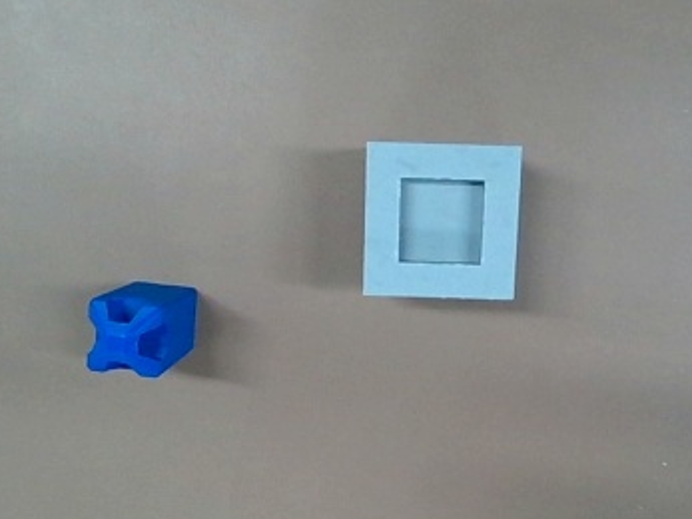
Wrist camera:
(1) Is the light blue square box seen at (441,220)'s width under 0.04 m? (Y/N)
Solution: N
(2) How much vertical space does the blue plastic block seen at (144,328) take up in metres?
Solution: 0.090 m
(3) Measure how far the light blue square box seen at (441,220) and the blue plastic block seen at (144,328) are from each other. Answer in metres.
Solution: 0.190 m
